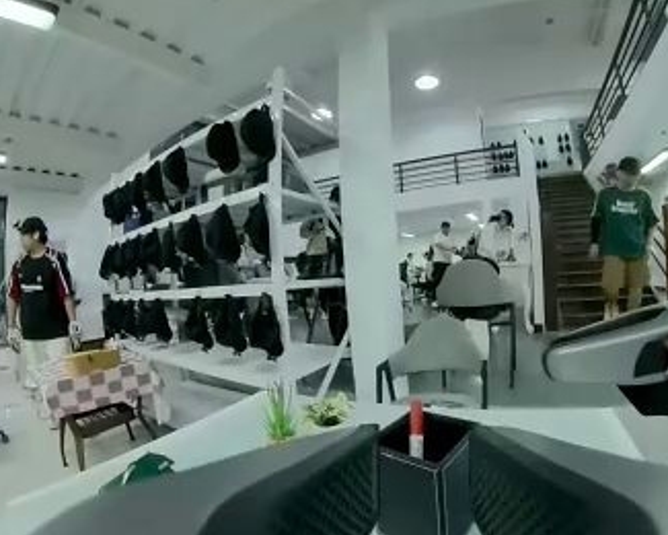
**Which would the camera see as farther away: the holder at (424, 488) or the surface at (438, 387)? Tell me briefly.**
My answer is the surface at (438, 387).

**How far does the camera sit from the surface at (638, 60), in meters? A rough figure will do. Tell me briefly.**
About 2.0 m from the camera.

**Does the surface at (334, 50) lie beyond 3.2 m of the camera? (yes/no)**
no

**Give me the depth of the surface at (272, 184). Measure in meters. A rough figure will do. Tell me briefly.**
Roughly 1.3 m from the viewpoint.

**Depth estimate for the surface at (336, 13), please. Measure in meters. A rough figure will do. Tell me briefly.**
It's 1.8 m away.

